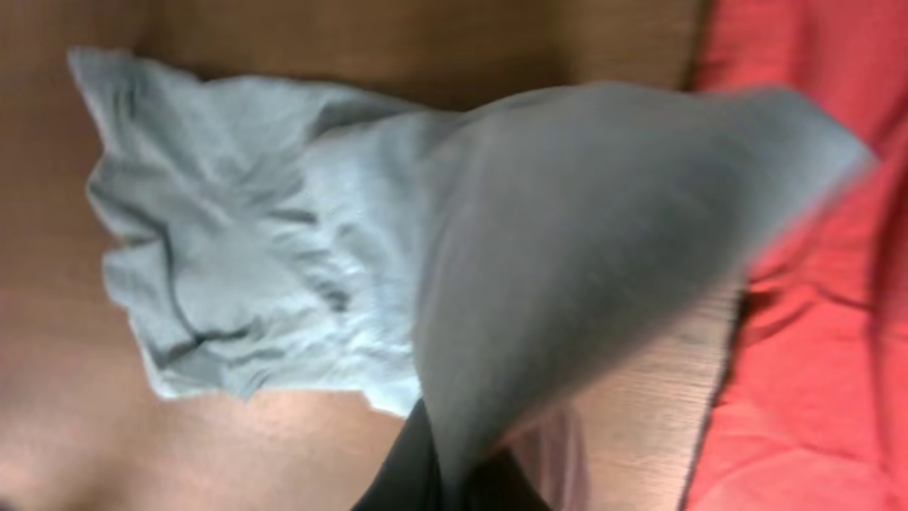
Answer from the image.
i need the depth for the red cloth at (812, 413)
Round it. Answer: approx. 8 inches
